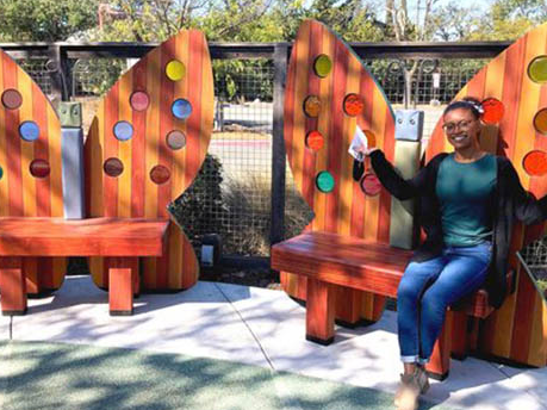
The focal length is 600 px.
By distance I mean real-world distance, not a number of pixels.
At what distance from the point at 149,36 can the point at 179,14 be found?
1.08 metres

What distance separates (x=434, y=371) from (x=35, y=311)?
2.71 m

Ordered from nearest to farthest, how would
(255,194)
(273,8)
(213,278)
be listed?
(213,278)
(255,194)
(273,8)

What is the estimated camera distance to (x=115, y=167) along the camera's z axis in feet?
14.6

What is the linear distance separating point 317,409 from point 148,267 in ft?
6.78

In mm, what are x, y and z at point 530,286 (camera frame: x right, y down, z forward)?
(1465, 465, 3491)

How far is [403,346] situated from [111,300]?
2.06 m

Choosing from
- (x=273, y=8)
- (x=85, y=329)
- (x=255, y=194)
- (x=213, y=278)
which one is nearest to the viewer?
(x=85, y=329)

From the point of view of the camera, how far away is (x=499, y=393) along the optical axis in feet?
10.6

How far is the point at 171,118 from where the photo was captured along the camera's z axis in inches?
174

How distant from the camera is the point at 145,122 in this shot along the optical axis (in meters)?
4.42

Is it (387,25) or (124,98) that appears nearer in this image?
(124,98)

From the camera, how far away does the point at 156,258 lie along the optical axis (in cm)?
461

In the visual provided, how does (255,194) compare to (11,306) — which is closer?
(11,306)

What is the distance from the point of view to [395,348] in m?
3.77

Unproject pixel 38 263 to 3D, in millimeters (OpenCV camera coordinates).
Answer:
(-1760, 442, 4435)

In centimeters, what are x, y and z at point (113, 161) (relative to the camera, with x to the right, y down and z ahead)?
(-120, -33, 445)

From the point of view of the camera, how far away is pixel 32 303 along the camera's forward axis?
4367 millimetres

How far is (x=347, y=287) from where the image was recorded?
13.2 ft

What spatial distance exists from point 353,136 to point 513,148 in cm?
98

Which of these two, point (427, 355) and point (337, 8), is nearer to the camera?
point (427, 355)

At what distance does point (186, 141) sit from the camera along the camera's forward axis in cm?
444

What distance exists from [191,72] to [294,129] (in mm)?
899
